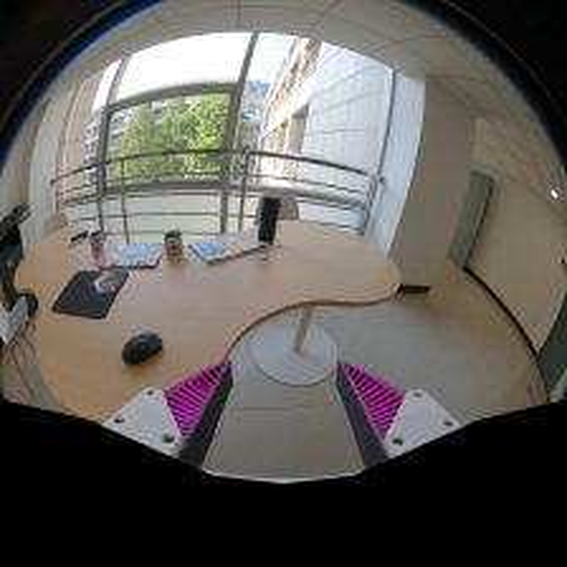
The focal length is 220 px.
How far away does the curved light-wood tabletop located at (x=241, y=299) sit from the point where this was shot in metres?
0.64 m
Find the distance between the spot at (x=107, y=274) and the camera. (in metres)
0.62 m
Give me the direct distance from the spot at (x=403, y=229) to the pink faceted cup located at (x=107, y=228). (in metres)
Not visible
